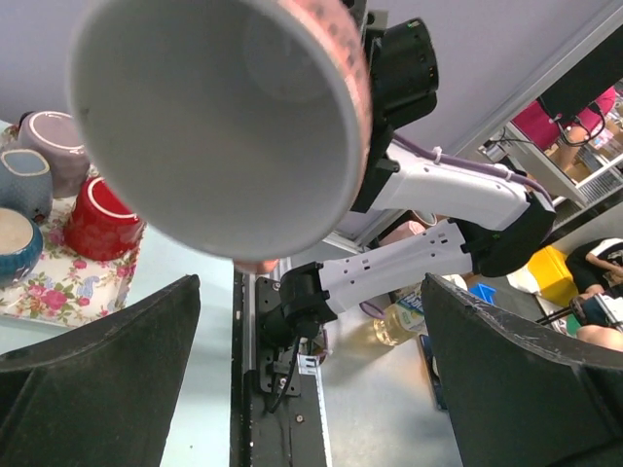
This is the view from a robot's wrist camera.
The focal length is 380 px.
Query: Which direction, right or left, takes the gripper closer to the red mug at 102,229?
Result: left
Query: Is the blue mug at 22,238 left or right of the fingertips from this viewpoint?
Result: left
